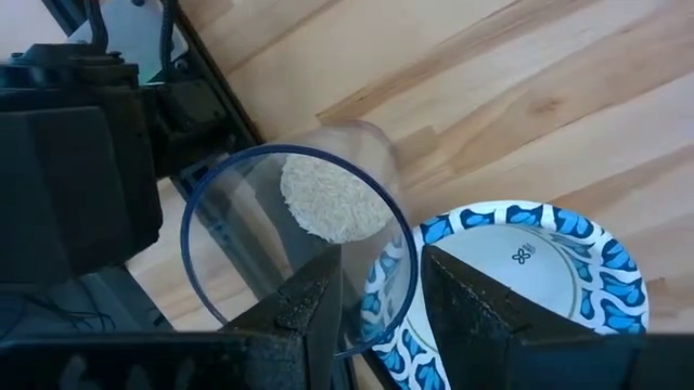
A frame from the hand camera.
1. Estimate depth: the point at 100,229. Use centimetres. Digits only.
13.0
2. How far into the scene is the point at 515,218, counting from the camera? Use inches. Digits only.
8.4
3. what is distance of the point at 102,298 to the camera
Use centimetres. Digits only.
104.0
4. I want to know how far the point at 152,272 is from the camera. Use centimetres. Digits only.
31.6
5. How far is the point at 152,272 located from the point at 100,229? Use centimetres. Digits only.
21.3
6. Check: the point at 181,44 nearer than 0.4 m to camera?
yes
